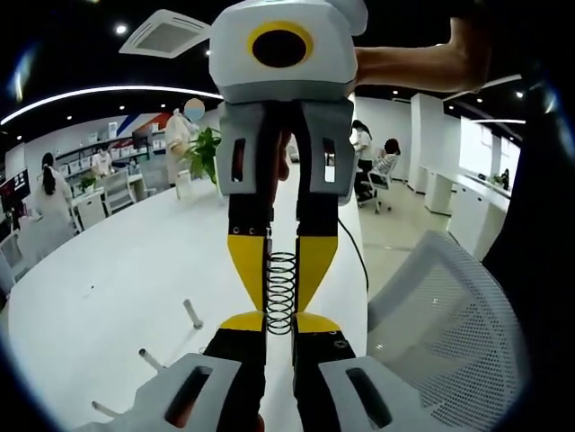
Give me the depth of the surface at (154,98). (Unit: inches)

150.5 inches.

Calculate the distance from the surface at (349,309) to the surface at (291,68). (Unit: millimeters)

322 millimeters.

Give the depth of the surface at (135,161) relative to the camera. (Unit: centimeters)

366.0 centimeters.

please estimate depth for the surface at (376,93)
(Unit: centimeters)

402.2 centimeters.

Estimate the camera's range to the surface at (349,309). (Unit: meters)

0.282 meters.

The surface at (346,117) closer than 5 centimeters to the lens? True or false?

False.

